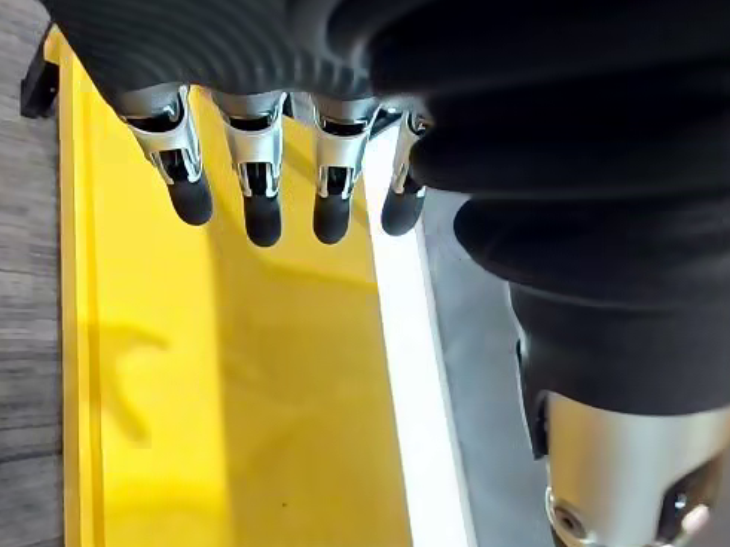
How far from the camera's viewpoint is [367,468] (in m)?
0.61

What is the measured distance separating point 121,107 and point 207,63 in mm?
34

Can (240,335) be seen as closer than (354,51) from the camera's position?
No

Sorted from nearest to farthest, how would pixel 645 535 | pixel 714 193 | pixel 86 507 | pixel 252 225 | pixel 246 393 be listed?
pixel 714 193, pixel 645 535, pixel 252 225, pixel 86 507, pixel 246 393

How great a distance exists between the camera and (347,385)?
0.61m

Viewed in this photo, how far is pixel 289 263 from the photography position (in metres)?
0.58

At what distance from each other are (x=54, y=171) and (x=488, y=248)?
70.5 cm

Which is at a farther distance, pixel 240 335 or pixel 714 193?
pixel 240 335

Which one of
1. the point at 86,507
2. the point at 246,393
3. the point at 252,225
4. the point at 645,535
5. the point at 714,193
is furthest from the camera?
the point at 246,393

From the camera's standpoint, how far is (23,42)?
619 millimetres

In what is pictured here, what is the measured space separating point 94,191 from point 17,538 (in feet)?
1.29

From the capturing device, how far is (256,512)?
0.46 m

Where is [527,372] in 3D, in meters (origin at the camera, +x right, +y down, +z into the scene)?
(0.023, 0.014, 0.064)

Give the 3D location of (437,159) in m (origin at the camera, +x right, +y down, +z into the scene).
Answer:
(0.010, -0.016, 0.067)

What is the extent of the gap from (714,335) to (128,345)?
0.46 m

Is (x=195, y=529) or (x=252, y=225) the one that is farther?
(x=195, y=529)

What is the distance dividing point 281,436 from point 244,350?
0.356 feet

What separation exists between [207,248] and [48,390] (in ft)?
0.89

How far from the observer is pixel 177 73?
8.2cm

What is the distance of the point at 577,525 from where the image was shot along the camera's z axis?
0.07 m

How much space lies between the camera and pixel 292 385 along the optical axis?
53.6 cm

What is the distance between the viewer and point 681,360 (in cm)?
4.9

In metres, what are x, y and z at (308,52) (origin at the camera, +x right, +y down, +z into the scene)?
(-0.009, -0.035, 0.074)
